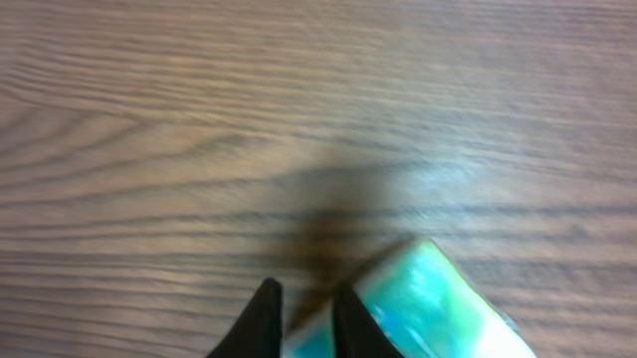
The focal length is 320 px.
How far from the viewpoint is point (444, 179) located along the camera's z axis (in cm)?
13.1

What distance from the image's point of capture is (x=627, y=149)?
122mm

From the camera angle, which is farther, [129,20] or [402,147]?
[129,20]

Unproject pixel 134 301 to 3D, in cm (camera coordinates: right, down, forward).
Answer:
(-8.2, 5.6, 14.4)

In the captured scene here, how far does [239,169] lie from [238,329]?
0.090m

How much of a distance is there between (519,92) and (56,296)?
225mm

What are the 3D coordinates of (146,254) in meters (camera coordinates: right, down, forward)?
(-0.077, 0.035, 0.146)

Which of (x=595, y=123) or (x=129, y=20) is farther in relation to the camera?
(x=129, y=20)

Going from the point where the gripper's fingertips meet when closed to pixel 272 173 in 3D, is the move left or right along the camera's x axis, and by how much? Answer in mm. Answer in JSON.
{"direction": "left", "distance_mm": 19}

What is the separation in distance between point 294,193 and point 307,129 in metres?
0.028

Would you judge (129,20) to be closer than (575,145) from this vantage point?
No

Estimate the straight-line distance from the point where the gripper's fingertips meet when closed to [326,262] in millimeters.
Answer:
39

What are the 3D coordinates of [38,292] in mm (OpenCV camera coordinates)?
(-132, 55, 152)

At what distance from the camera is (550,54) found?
0.131 metres

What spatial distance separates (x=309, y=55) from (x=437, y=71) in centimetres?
5.6

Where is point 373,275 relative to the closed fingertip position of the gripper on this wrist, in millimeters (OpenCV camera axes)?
(24, 5, 35)

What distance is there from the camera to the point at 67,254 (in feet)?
0.500

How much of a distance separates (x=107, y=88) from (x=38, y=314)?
113 millimetres

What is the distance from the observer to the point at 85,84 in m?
0.163

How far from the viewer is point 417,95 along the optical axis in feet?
0.448

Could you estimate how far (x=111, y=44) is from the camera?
16.3cm

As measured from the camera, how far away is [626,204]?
12.0 centimetres

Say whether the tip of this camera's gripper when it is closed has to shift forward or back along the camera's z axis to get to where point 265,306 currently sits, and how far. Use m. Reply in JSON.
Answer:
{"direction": "back", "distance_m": 0.022}

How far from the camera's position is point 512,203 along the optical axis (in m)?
0.126

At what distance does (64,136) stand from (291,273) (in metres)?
0.133
